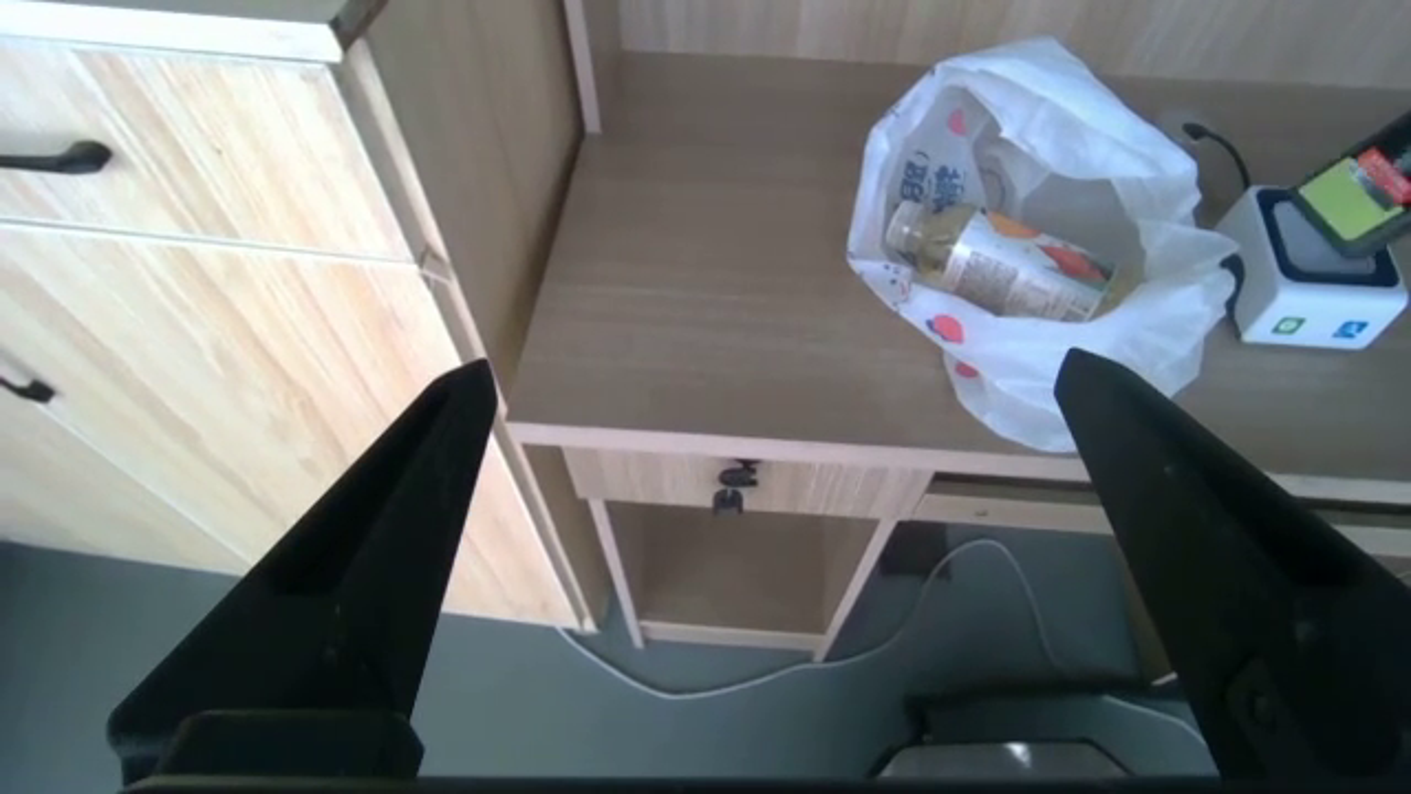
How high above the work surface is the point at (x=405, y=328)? About 1.7 inches.
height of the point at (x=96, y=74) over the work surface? About 8.7 inches.
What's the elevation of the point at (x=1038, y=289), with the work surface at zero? About 2.0 inches.
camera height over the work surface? About 17.3 inches.
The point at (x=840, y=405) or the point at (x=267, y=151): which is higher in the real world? The point at (x=267, y=151).
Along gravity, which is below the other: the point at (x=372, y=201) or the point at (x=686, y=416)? The point at (x=686, y=416).
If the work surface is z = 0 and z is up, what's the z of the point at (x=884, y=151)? About 3.6 inches.
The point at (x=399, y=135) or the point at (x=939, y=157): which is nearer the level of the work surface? The point at (x=939, y=157).
